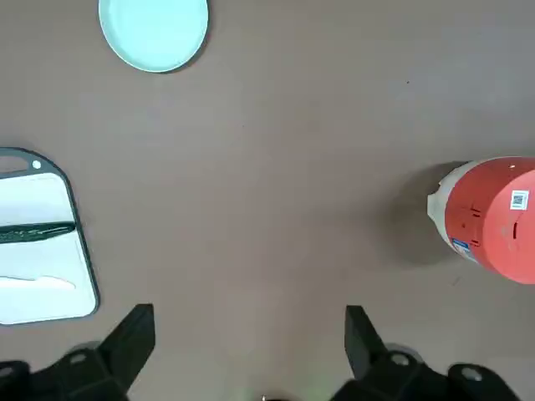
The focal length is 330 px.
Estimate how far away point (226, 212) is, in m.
0.623
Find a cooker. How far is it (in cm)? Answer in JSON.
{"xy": [492, 219], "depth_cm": 43.0}
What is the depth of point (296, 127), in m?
0.587
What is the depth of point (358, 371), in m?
0.116
